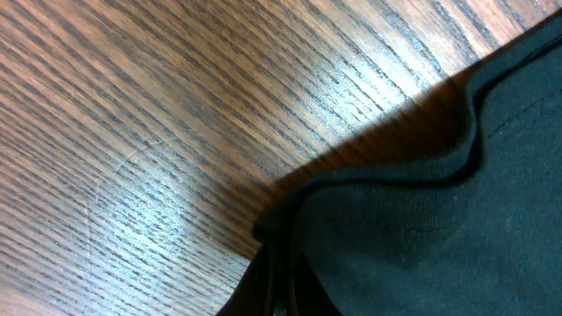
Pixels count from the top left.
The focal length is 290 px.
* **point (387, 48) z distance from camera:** 79 mm
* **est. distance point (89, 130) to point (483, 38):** 115 mm
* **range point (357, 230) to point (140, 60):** 81 mm
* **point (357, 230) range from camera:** 92 mm
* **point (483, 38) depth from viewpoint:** 80 mm
